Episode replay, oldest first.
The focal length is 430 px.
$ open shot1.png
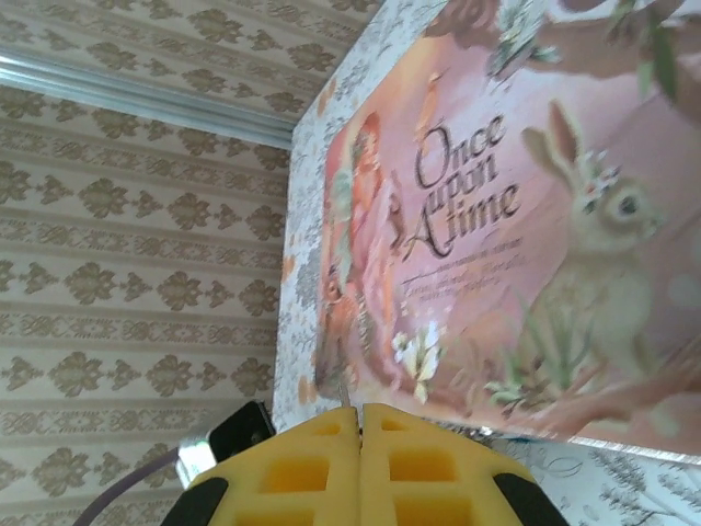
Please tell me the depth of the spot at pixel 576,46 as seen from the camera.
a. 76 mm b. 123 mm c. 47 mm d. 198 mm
b
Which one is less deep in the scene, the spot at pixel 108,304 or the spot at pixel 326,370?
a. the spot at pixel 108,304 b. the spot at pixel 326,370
b
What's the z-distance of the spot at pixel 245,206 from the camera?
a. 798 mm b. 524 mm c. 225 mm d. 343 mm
a
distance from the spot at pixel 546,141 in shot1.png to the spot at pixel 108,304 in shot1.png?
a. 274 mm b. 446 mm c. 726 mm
c
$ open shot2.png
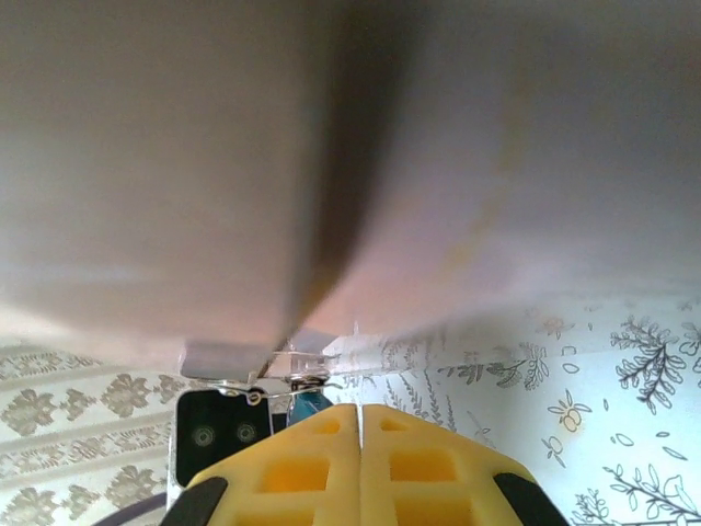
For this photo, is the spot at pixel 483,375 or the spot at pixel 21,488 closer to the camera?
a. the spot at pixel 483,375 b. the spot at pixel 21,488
a
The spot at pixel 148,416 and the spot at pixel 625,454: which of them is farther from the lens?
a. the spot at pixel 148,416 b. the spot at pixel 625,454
a
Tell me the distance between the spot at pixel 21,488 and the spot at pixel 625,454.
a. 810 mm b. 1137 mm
a
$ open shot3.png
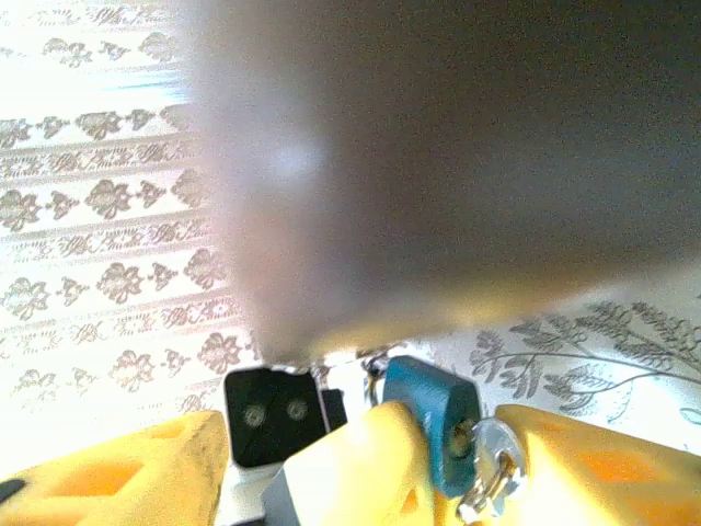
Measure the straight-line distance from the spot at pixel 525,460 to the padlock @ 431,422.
20 mm.
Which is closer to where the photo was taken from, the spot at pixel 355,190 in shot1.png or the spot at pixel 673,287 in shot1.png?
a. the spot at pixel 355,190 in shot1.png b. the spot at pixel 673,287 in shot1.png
b
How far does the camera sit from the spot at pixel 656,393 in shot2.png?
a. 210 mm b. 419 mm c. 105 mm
c
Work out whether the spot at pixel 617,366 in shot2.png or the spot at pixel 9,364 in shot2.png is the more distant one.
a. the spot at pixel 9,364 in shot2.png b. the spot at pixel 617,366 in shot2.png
a
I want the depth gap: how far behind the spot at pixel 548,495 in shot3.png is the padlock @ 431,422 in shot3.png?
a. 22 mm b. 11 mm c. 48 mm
a
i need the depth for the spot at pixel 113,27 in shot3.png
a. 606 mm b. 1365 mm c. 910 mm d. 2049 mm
a
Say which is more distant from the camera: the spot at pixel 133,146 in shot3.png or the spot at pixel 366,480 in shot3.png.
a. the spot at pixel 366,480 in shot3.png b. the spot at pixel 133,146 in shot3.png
b
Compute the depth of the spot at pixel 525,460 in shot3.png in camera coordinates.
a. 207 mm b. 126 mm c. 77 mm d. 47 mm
c
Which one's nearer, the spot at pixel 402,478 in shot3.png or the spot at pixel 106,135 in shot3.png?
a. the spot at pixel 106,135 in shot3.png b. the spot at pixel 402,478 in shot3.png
b
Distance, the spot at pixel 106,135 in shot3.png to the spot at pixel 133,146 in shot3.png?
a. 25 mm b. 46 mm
b
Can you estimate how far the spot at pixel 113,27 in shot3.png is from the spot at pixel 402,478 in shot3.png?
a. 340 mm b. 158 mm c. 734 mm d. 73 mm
c
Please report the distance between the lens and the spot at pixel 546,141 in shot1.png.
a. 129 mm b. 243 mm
a
